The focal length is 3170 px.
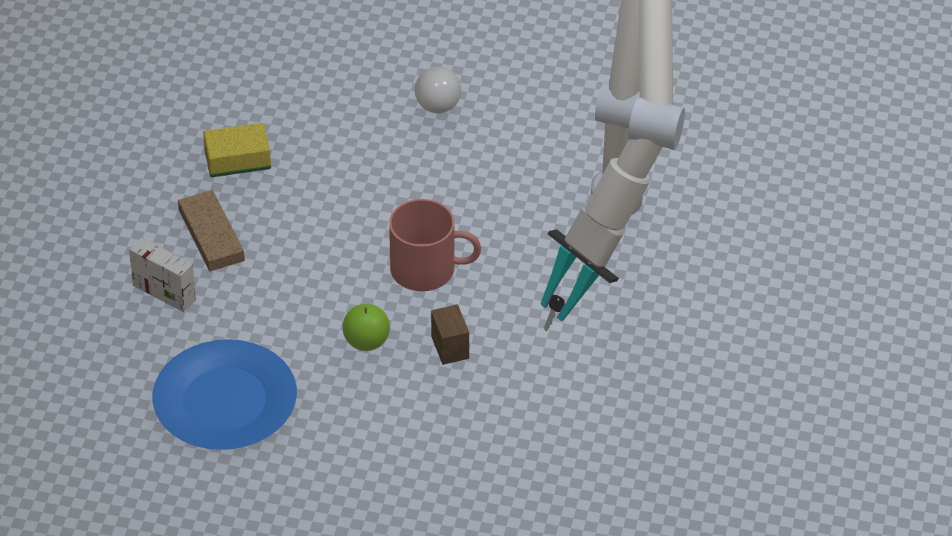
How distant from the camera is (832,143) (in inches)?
176.80

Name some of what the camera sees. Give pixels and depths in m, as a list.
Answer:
- mug (425,245): 4.230 m
- key (554,308): 4.114 m

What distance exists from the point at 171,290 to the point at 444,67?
546 mm

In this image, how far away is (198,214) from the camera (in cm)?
435.9

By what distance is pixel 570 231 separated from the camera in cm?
407.6

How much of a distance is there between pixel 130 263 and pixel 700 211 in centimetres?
79.1

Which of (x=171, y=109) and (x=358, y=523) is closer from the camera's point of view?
(x=358, y=523)

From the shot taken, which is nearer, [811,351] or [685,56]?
[811,351]

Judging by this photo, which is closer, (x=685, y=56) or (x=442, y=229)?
(x=442, y=229)

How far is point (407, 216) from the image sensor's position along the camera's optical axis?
4.301m

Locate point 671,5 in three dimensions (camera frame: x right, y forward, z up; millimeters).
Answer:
(250, 4051, 335)

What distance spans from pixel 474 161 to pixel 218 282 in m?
0.418

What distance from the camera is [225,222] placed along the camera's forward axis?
14.267 feet

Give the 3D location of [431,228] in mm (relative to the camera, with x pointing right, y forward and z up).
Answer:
(-60, 4324, 53)

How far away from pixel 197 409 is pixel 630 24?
0.763 m

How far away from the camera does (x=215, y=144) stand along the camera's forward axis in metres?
4.425

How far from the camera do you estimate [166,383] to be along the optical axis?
13.667 feet

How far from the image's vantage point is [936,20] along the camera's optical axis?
466.4cm
